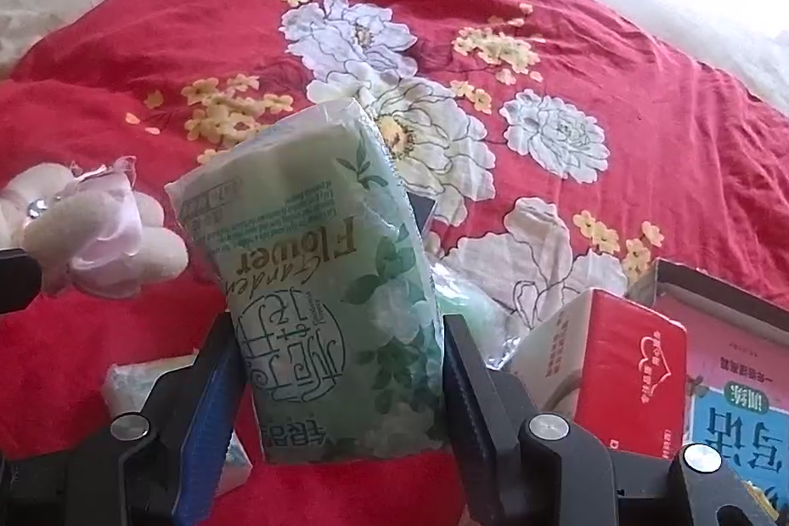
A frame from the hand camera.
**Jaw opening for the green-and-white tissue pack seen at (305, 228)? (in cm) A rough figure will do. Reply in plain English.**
Close to 4 centimetres.

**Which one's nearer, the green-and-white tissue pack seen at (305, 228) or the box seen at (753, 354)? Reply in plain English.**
Looks like the green-and-white tissue pack.

